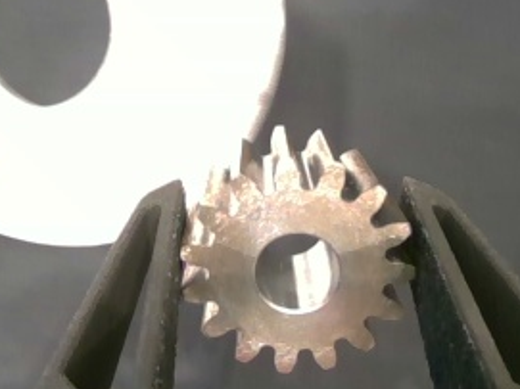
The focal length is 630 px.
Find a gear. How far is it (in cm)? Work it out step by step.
Location: (298, 301)
Endpoints: (203, 317), (385, 193)
Apparent span = sqrt((385 - 203)**2 + (317 - 193)**2) = 220 px
Physical span ~ 3.9 cm
Distance = focal length * physical span / apparent span = 630 * 3.9 / 220 = 11.2 cm
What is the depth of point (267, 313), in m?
0.11
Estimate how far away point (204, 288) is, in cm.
11.0
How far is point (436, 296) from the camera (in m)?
0.10
